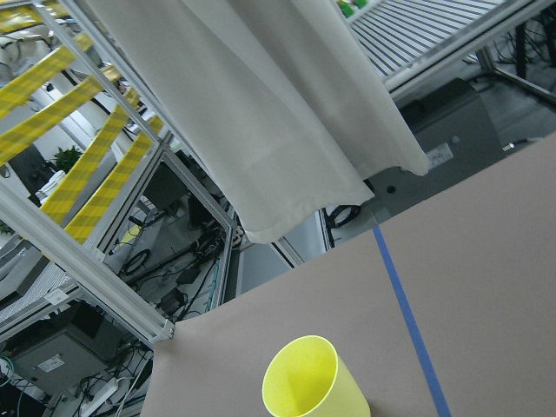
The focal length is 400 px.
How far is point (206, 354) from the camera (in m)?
0.598
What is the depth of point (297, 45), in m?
0.978
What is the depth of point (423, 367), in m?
0.385
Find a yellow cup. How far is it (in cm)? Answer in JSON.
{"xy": [307, 382], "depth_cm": 39.4}
